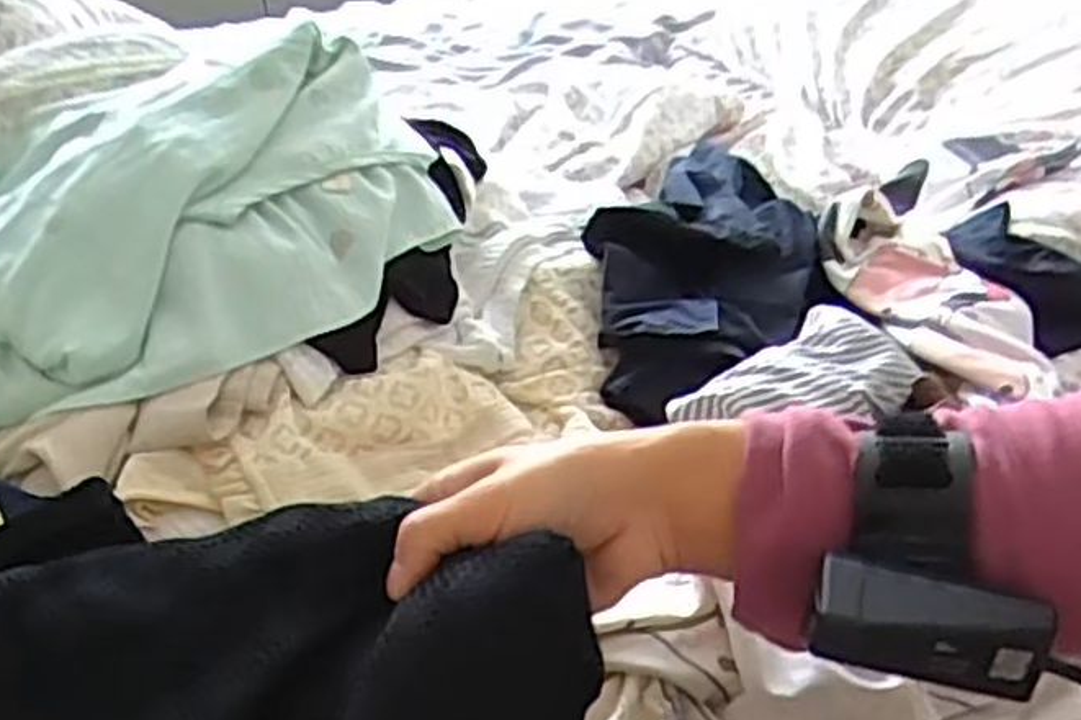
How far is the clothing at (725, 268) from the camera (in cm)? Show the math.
Edge pixels: (601, 388), (821, 247)
Physical span ~ 18.7 cm
Span in pixels = sqrt((821 - 601)**2 + (388 - 247)**2) = 261 px
Focal length ~ 1070 px
Depth = focal length * physical span / span in pixels = 1070 * 18.7 / 261 = 76.7 cm
